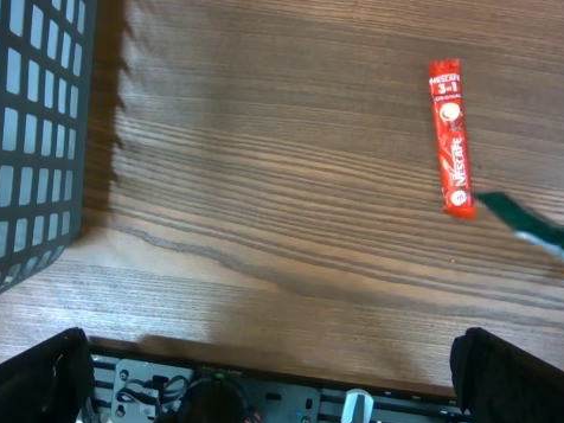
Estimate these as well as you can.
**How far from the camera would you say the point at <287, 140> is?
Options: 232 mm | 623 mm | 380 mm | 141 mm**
380 mm

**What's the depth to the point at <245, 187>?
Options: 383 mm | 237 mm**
383 mm

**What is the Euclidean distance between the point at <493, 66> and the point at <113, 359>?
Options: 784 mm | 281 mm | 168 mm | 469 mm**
469 mm

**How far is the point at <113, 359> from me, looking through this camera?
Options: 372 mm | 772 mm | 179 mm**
372 mm

